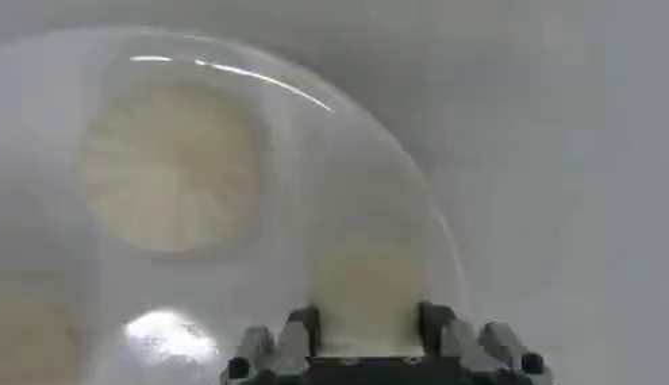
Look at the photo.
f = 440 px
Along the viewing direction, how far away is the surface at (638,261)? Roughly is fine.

12 inches

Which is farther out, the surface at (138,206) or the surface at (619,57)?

The surface at (619,57)

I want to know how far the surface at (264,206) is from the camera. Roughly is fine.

9 inches

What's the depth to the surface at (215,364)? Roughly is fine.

9 inches

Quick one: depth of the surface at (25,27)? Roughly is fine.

9 inches

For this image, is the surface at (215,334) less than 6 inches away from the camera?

No

